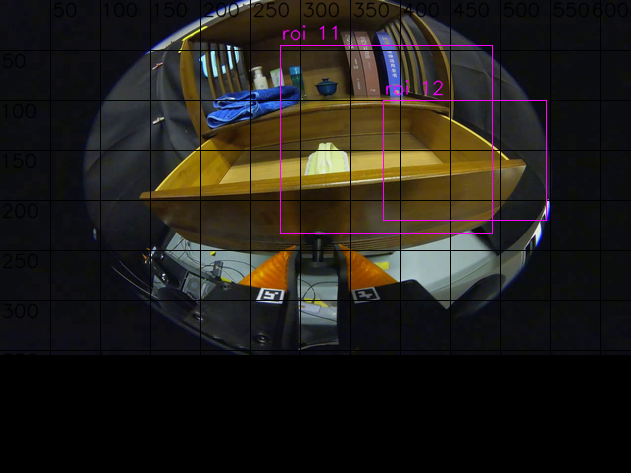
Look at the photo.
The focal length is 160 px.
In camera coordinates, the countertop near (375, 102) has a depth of 23.6 cm.
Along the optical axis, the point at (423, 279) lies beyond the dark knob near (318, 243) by 38.8 cm.
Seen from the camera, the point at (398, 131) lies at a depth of 37.8 cm.
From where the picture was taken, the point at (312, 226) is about 12.0 cm away.
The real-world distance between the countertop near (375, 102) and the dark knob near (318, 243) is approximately 26.6 cm.
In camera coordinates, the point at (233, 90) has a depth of 36.5 cm.
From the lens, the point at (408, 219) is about 11.3 cm away.
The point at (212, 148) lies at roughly 29.5 cm from the camera.
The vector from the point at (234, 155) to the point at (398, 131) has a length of 44.5 cm.
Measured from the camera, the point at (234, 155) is 38.6 cm away.
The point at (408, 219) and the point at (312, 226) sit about 7.8 cm from each other.
